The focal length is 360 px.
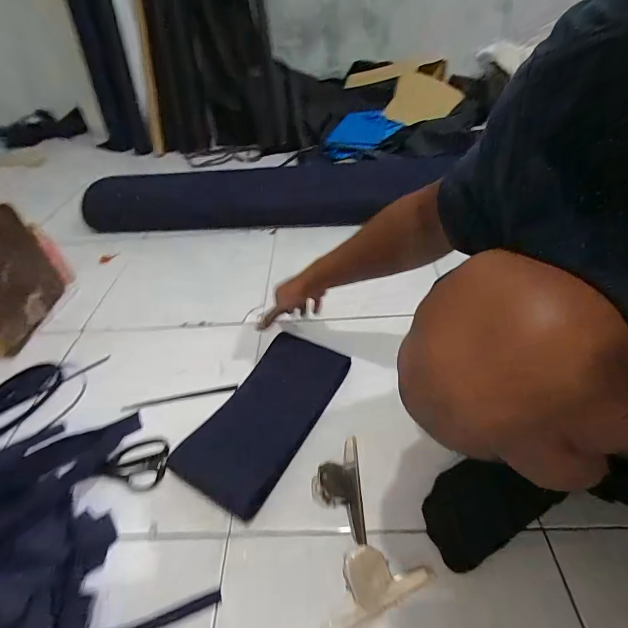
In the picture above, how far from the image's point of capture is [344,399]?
1.999 feet

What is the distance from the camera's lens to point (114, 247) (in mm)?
1116

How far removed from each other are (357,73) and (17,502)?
205.6 centimetres

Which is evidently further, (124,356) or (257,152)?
(257,152)

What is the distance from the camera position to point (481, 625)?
1.281 ft

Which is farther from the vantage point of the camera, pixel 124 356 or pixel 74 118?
pixel 74 118

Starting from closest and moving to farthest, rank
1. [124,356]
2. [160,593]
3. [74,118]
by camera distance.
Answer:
1. [160,593]
2. [124,356]
3. [74,118]

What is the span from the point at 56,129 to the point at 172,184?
4.164 feet

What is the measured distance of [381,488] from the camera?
1.666 ft

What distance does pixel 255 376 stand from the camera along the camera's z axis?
618mm

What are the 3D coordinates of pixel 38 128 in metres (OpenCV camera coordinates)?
(-1.494, -1.006, 1.974)

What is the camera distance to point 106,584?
0.440 metres

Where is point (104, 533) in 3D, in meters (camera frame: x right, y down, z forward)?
(-0.277, 0.290, 0.480)

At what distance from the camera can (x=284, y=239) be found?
1066mm

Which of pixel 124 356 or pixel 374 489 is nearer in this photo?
pixel 374 489

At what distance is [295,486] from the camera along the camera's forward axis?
0.516 meters

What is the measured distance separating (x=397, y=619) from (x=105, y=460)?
1.486ft

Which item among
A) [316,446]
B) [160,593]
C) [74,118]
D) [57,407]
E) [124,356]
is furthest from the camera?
[74,118]

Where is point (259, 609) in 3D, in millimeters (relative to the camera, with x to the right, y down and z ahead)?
(-62, 337, 415)

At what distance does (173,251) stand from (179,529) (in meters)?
0.827

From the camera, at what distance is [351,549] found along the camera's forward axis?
45.3 cm

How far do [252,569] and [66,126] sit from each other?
247.5 cm

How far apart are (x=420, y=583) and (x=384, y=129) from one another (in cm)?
155.3
